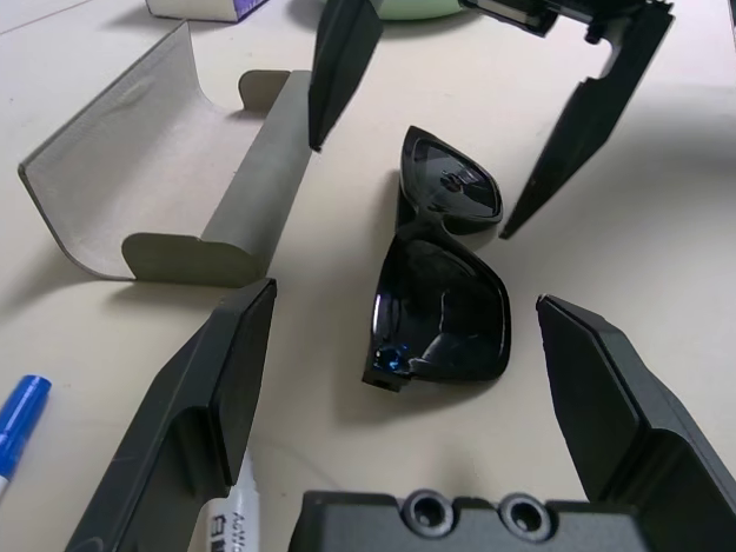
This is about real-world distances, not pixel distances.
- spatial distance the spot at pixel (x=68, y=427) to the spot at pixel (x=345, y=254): 120 mm
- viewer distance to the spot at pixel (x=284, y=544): 126 mm
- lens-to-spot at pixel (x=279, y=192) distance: 209 mm
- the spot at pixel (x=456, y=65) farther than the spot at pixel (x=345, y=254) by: 137 mm
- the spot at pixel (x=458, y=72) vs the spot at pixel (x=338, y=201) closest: The spot at pixel (x=338, y=201)
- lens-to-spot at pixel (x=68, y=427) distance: 152 mm
